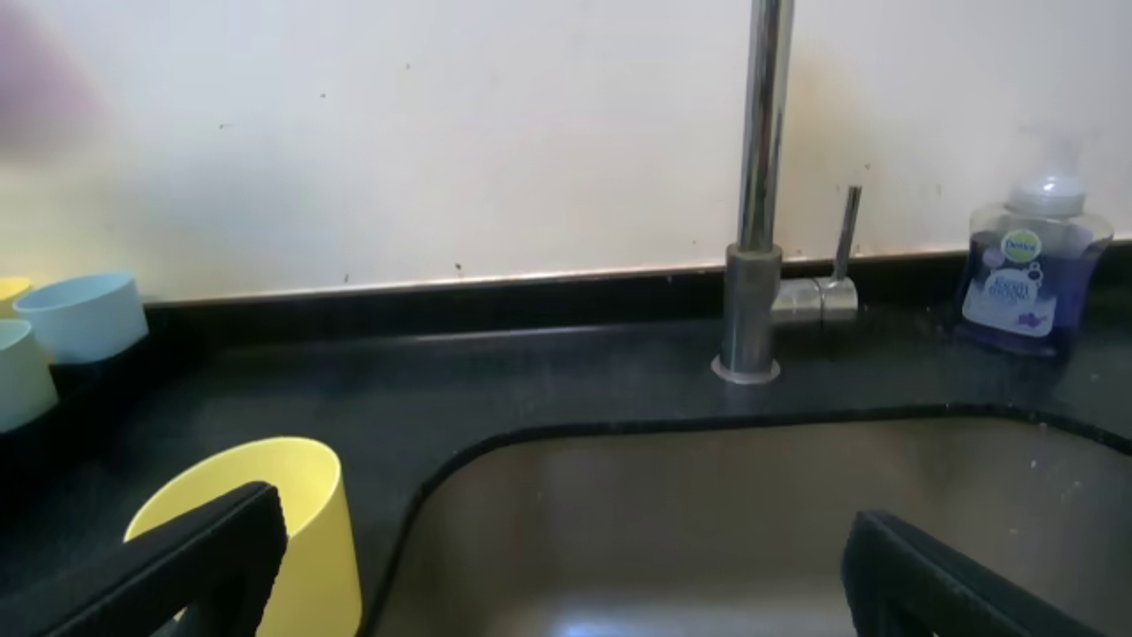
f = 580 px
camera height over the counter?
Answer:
about 23.9 cm
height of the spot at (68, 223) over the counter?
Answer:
about 12.0 cm
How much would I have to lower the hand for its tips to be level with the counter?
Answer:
about 16.3 cm
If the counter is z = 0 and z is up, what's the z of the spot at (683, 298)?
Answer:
about 2.4 cm
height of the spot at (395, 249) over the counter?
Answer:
about 7.7 cm
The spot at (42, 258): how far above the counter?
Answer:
about 9.2 cm
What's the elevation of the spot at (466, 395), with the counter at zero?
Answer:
about 0.0 cm
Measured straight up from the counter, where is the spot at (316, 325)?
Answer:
about 1.9 cm
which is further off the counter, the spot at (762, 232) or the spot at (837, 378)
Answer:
the spot at (762, 232)
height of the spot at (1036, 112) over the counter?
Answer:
about 14.6 cm
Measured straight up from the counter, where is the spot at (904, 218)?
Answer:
about 7.0 cm
